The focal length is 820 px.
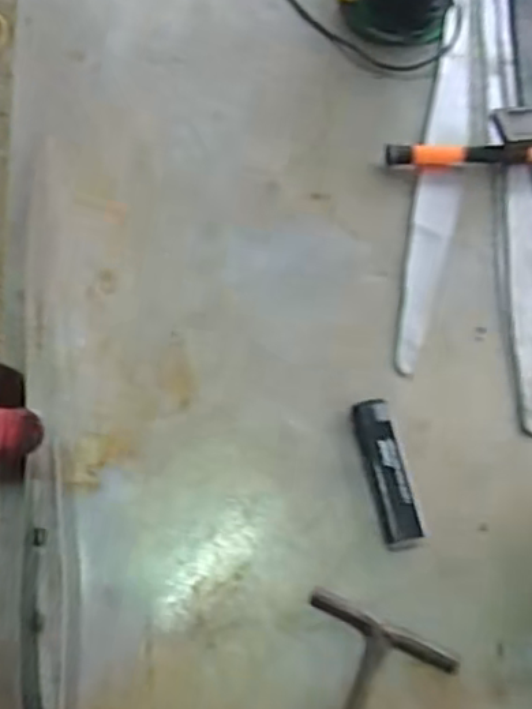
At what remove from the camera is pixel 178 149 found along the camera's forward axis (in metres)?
0.53

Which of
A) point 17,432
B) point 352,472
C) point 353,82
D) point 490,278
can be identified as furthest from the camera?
point 353,82

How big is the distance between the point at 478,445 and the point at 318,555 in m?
0.11

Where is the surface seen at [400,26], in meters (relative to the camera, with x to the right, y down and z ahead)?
(0.091, -0.224, 0.561)

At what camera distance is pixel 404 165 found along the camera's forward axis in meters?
0.53

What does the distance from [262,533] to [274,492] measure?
0.075 ft

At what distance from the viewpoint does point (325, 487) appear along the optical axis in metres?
0.45

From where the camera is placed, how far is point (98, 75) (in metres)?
0.55

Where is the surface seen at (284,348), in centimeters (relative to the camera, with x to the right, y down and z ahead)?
(1.0, -0.4, 48.5)

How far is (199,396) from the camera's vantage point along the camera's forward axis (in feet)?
1.55

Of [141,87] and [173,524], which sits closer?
[173,524]

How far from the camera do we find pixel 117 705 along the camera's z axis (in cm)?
40.8

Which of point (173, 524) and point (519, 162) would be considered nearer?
point (173, 524)

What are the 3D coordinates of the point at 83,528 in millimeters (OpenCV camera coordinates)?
(-97, 93, 436)

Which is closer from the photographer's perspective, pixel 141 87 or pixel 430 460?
pixel 430 460

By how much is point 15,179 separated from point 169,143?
0.10 meters

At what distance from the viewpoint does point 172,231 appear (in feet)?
1.66

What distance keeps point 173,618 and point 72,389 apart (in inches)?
5.51

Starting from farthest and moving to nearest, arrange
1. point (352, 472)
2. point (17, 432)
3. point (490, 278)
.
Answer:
point (490, 278) → point (352, 472) → point (17, 432)

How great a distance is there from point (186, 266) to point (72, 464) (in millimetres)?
137

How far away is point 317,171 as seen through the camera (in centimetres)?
52.9

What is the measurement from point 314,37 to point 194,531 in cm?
35.0

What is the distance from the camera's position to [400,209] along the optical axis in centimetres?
51.6
